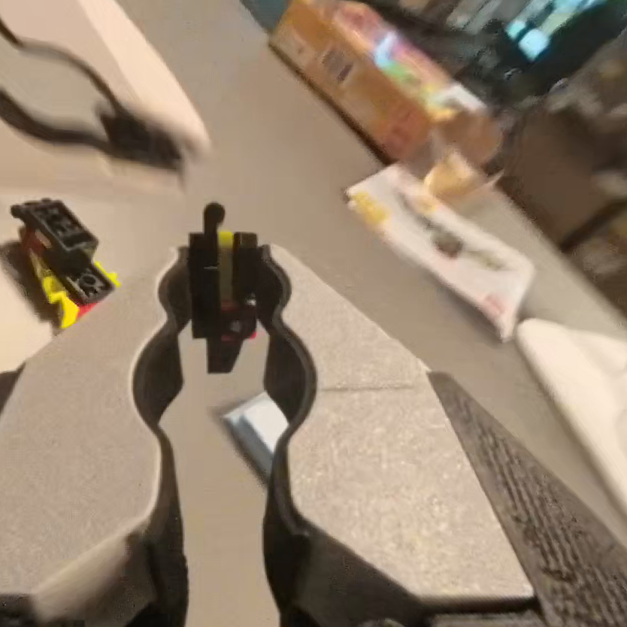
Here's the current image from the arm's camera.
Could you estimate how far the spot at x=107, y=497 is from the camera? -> The depth is 2.8 inches.
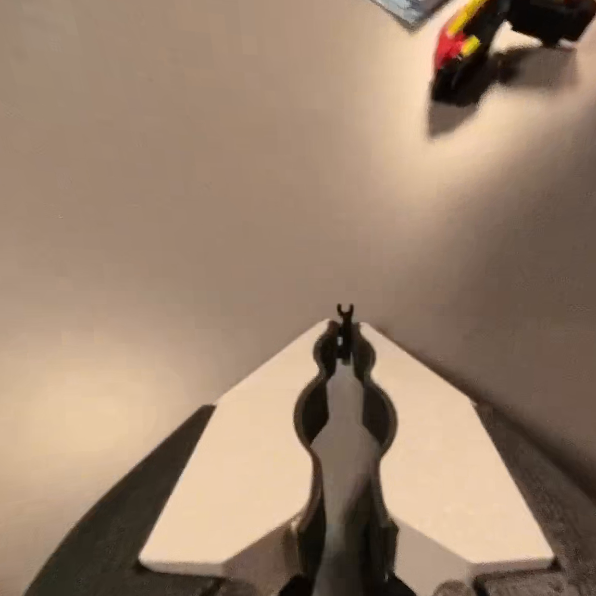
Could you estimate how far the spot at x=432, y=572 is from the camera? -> The depth is 2.3 inches.
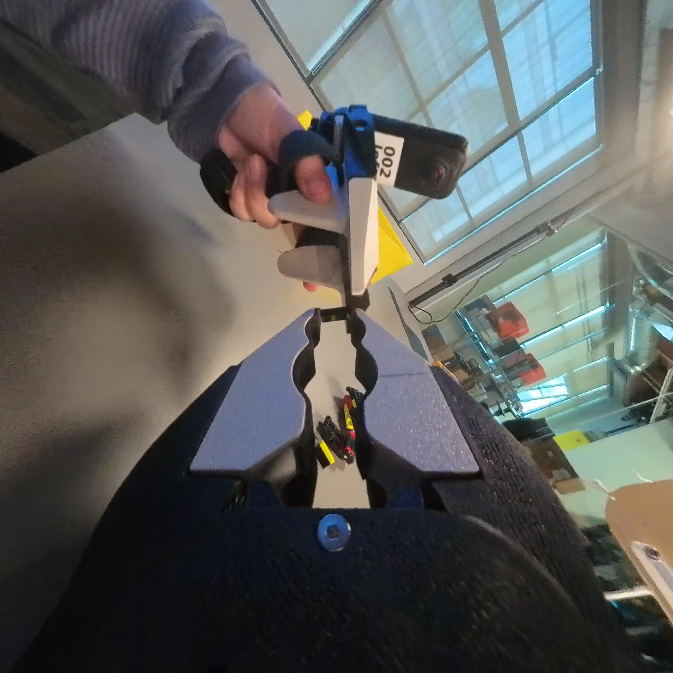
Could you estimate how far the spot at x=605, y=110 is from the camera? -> The depth is 103.7 inches.
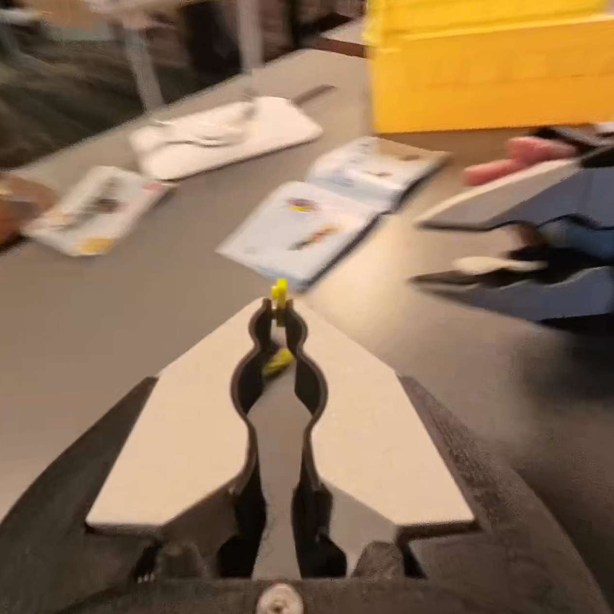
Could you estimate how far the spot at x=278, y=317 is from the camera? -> The depth is 5.8 inches.
